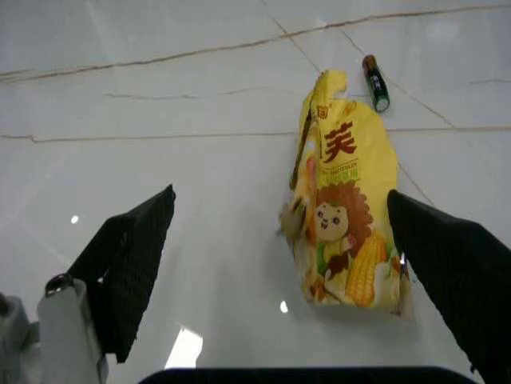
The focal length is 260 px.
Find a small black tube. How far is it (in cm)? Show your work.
Location: (375, 82)
Edges: (368, 55), (383, 110)
Span in pixels = √((383 - 368)² + (110 - 55)²) = 57 px
Physical span ≈ 4.0 cm
Depth = focal length × physical span / span in pixels = 260 × 4.0 / 57 = 18.2 cm
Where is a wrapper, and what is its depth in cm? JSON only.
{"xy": [347, 220], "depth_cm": 11.8}
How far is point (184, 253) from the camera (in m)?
0.156
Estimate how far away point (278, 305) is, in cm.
13.0
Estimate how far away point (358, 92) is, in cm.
19.9
